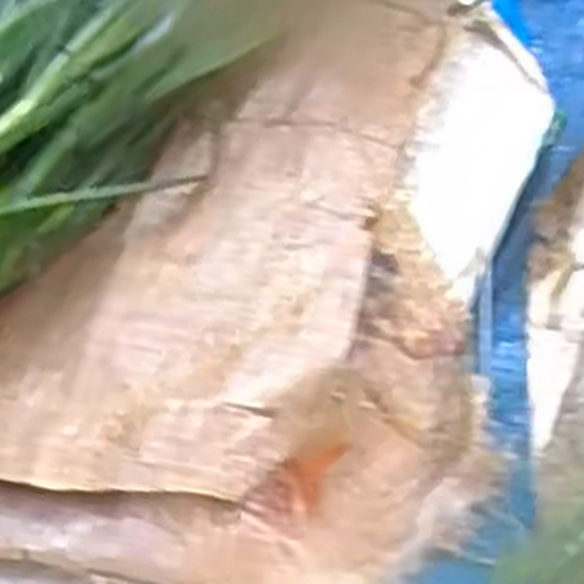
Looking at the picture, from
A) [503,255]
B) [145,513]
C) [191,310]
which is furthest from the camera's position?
[503,255]

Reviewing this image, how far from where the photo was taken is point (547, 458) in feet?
2.183

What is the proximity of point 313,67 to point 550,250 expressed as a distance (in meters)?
0.183

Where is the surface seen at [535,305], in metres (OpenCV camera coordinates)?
(0.143, 0.008, 0.718)

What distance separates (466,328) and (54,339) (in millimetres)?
213

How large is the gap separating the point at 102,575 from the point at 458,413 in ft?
0.642

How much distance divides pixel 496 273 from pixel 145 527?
0.246 m

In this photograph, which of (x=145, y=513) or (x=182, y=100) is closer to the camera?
(x=145, y=513)

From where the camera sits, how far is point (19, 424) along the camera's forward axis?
608 mm

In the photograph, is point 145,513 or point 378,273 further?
point 378,273

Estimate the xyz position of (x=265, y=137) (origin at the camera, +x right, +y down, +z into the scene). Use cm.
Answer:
(-1.5, -9.0, 71.8)

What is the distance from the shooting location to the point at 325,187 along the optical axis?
26.80 inches

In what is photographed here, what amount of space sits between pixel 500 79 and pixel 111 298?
0.989 feet

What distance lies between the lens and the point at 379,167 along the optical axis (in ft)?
2.283

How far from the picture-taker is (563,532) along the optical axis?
2.057 ft

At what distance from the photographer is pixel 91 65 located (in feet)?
2.225

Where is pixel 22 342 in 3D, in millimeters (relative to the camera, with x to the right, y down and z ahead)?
(-136, 25, 650)

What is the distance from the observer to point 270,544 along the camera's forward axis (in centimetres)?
55.8

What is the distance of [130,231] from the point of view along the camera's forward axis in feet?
2.227

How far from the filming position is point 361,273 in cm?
63.2

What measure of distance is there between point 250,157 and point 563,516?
0.262 metres

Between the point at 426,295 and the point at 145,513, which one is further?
the point at 426,295

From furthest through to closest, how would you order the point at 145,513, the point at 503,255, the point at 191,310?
the point at 503,255 > the point at 191,310 > the point at 145,513
